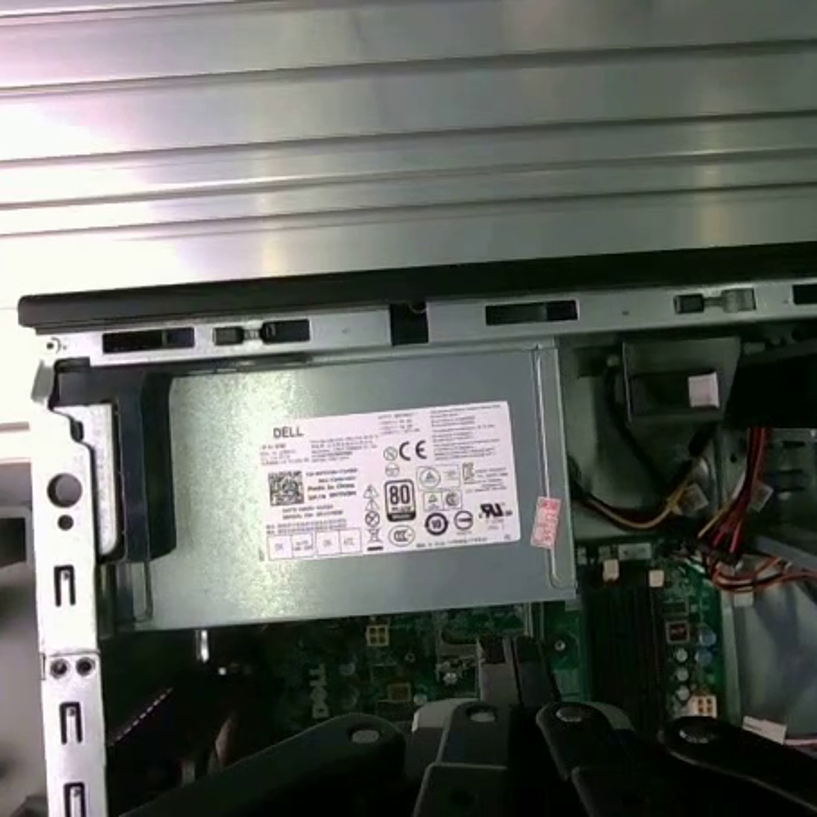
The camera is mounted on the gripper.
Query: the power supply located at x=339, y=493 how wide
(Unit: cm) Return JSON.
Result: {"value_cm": 7.5}
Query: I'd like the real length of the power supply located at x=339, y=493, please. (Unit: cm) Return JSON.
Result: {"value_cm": 11.8}
